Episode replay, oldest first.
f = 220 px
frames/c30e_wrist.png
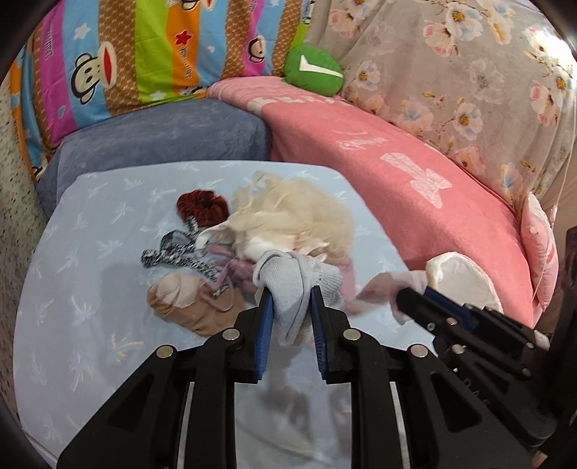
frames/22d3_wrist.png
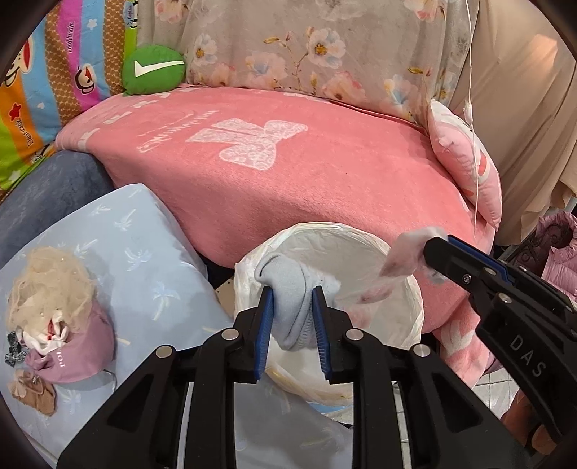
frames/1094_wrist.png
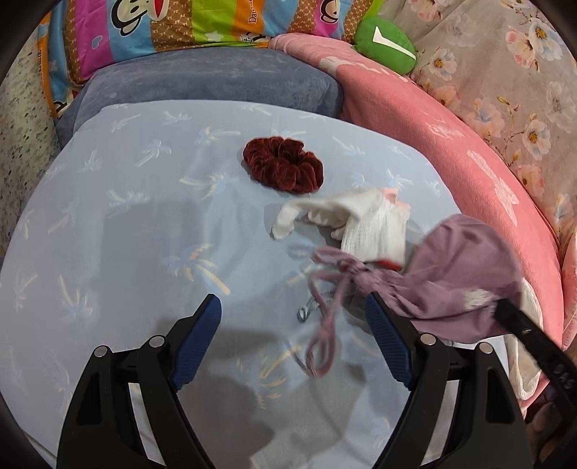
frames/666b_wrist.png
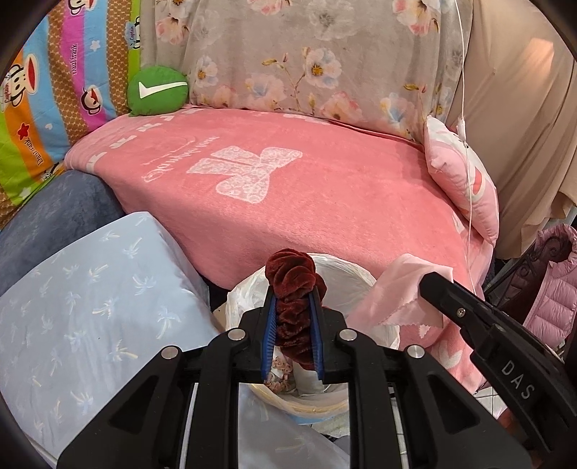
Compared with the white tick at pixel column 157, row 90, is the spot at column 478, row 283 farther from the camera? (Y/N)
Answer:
N
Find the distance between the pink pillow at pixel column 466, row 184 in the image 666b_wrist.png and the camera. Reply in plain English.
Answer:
Depth: 0.461m.
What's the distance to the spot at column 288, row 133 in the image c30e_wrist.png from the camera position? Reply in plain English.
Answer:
Its depth is about 0.649m.
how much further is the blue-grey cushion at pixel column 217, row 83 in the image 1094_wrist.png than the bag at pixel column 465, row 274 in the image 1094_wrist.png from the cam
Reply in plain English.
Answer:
The blue-grey cushion at pixel column 217, row 83 in the image 1094_wrist.png is farther by 0.231m.
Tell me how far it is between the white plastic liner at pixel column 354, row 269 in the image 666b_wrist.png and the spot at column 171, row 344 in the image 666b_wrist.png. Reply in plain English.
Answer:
I get 0.304m.
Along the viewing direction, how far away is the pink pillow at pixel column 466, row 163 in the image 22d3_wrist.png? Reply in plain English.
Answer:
Estimated at 0.442m.
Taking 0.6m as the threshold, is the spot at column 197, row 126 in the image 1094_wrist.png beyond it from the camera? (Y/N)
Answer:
N
